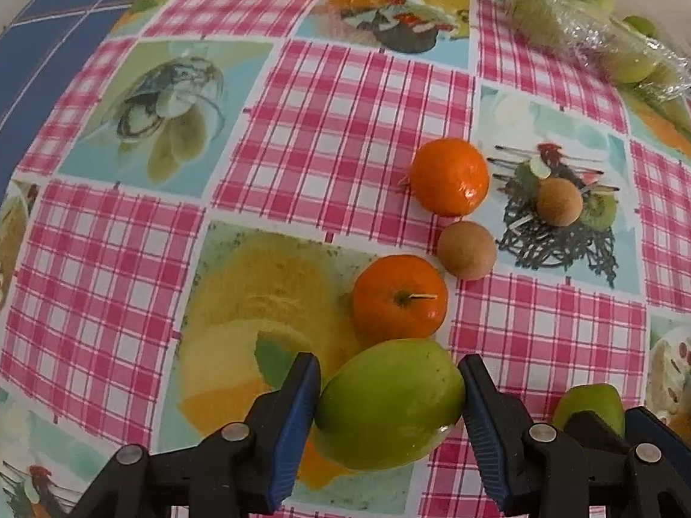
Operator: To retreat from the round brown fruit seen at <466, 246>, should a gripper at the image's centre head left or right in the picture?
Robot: left
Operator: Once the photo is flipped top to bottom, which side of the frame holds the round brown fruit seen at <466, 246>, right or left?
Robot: right
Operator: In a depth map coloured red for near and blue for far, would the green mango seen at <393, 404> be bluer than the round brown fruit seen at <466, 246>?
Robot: no
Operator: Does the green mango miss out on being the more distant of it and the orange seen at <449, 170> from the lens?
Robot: yes
